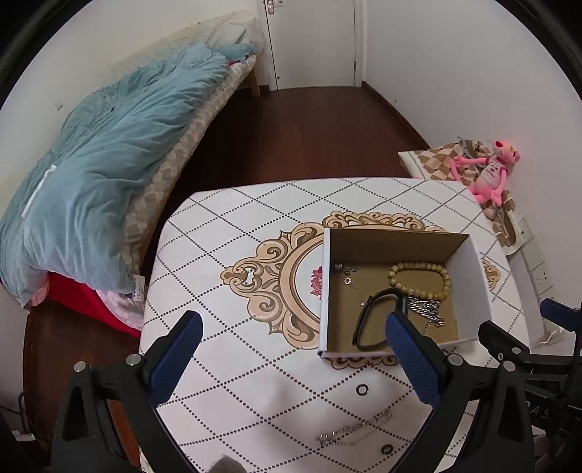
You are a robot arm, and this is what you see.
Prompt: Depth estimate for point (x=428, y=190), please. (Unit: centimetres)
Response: 33.0 centimetres

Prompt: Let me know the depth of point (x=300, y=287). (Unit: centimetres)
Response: 26.0 centimetres

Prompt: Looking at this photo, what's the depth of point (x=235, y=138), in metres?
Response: 1.306 metres

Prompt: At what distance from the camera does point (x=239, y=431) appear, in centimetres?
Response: 17.2 centimetres

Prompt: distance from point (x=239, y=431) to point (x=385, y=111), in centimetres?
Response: 195.6 centimetres

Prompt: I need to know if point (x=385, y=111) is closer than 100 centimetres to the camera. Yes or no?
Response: No

